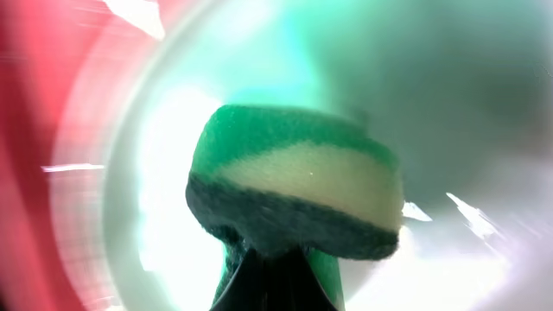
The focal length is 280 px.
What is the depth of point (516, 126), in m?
0.086
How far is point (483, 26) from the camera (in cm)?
7.3
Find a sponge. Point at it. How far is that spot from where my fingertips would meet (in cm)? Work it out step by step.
Where the fingertips would meet: at (274, 255), depth: about 9.5 cm
Sponge: at (295, 181), depth: about 8.4 cm
Forward = object depth - fingertip depth = 8.4 - 9.5 = -1.1 cm
Right of the fingertips: about 0.6 cm
Down from the fingertips: about -2.6 cm
Distance = sqrt(forward^2 + right^2 + down^2) = sqrt((-1.1)^2 + 0.6^2 + (-2.6)^2) = 2.9 cm
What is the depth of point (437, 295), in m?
0.118
